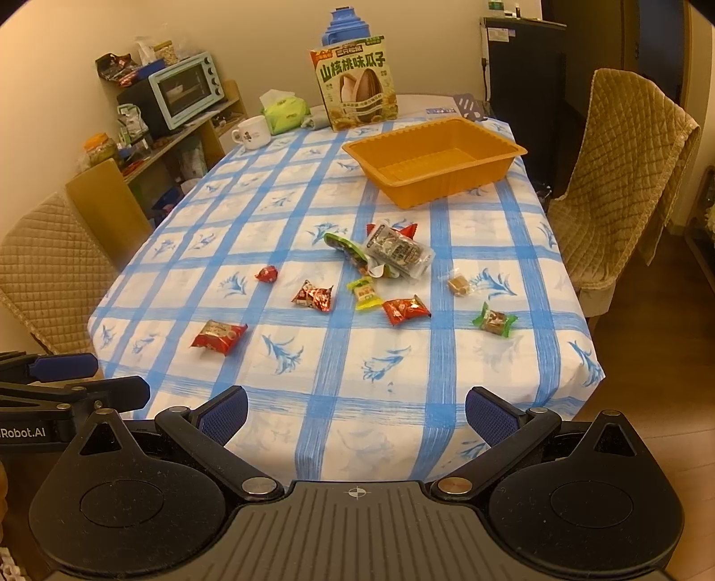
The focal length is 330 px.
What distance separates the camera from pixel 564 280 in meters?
0.378

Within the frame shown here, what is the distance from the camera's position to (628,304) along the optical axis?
1.121 m

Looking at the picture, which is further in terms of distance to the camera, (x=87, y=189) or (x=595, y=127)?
(x=87, y=189)

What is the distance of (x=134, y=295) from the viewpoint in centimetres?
52.1

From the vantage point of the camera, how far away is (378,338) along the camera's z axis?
371mm

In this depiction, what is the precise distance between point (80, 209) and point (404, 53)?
1581 millimetres

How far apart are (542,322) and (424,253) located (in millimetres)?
165

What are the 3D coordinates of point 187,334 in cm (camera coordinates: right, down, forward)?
(-24.0, 3.6, 42.8)

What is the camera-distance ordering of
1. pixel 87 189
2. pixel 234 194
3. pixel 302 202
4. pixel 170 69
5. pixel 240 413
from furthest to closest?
1. pixel 170 69
2. pixel 87 189
3. pixel 234 194
4. pixel 302 202
5. pixel 240 413

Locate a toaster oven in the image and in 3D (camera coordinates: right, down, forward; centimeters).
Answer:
[186, 92], at (-82.9, -104.9, 120.3)

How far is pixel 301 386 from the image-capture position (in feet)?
1.143

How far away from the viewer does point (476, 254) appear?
43.1 cm

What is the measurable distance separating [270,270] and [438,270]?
0.228 meters

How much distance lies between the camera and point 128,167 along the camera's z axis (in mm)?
1003

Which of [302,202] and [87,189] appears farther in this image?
[87,189]

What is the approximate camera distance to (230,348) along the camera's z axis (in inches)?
15.65

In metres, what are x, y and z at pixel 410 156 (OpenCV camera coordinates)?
(0.108, -0.315, 0.631)

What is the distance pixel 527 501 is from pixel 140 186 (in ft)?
6.070
